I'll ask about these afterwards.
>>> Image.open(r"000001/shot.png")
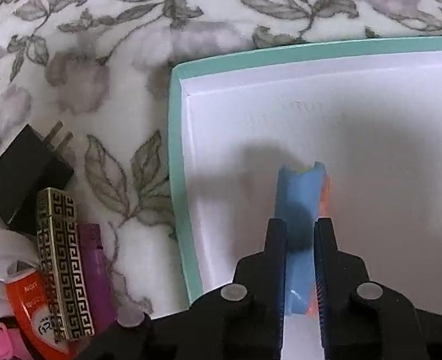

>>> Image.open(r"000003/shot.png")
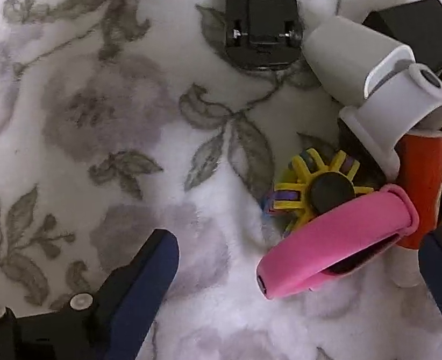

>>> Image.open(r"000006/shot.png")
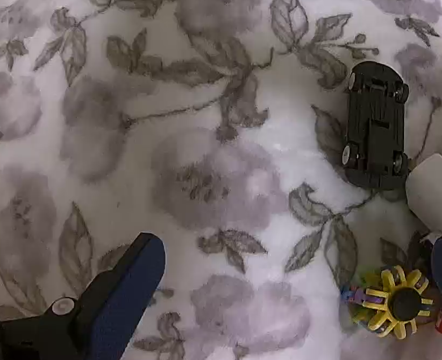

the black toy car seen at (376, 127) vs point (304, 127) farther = point (304, 127)
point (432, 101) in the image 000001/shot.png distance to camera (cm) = 17.7
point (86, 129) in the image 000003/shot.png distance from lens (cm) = 15.5
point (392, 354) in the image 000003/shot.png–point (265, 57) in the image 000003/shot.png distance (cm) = 16.1
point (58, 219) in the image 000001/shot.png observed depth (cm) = 16.2
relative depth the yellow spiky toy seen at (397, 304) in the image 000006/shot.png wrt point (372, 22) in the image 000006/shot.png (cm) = -5.9
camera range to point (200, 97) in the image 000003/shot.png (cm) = 15.4
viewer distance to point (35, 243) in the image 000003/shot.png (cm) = 15.1
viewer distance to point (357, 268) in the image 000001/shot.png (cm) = 8.8
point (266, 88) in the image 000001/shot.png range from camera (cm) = 18.9
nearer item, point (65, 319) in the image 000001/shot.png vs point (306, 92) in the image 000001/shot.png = point (65, 319) in the image 000001/shot.png
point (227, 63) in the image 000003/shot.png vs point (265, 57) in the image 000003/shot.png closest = point (265, 57) in the image 000003/shot.png
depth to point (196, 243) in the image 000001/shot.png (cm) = 16.8
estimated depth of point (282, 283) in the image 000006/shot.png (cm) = 17.2
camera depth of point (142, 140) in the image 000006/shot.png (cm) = 18.5
